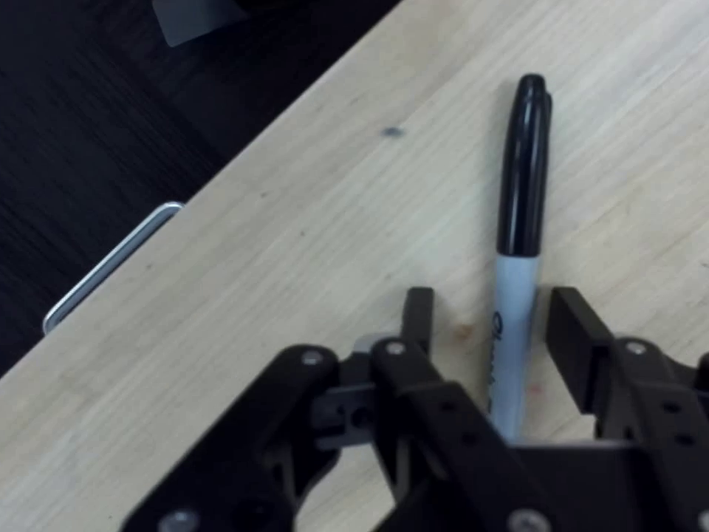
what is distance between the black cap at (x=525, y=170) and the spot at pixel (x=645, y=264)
0.053 m
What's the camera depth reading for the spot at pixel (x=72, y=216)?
1.048 m
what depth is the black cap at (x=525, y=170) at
0.150 m
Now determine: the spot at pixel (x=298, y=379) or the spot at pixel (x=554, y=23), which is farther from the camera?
the spot at pixel (x=554, y=23)
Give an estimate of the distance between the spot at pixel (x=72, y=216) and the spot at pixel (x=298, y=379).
1.071 m
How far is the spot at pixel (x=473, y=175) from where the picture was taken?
0.160 m
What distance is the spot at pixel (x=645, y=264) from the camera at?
0.164 m
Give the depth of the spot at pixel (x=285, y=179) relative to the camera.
0.162 m
